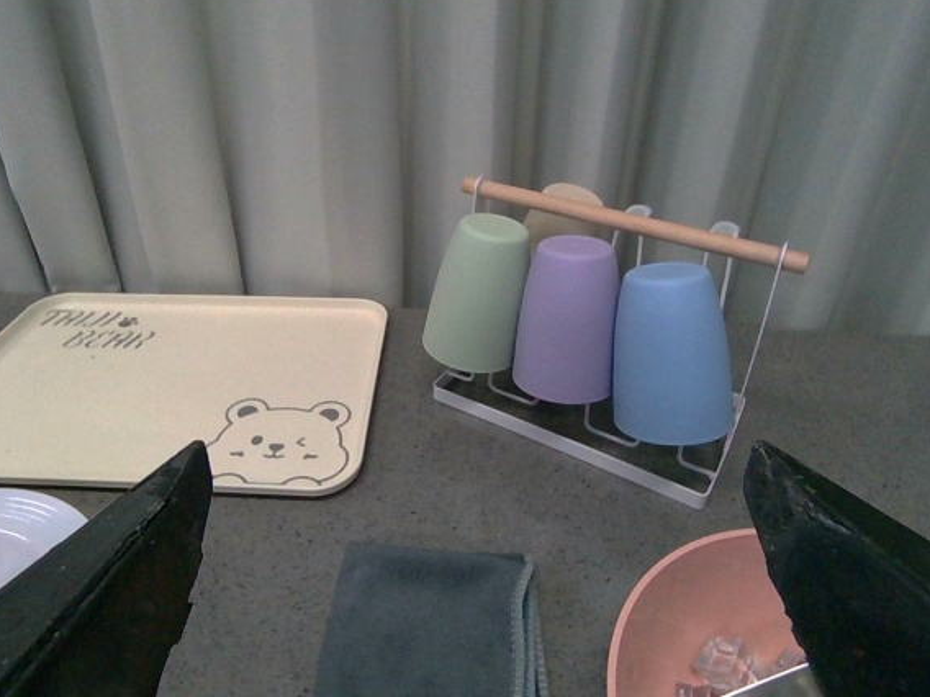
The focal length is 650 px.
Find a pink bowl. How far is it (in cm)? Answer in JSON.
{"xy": [670, 622], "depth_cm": 30.5}
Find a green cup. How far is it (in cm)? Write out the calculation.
Position in the image: (474, 305)
Opposite edges: (463, 371), (490, 214)
Span in pixels = sqrt((490 - 463)**2 + (371 - 214)**2) = 159 px
Physical span ~ 12.1 cm
Depth = focal length * physical span / span in pixels = 650 * 12.1 / 159 = 49.5 cm
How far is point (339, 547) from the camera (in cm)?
43.0
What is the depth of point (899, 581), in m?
0.07
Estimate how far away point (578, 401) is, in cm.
46.0
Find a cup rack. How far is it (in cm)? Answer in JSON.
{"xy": [681, 475], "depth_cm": 46.7}
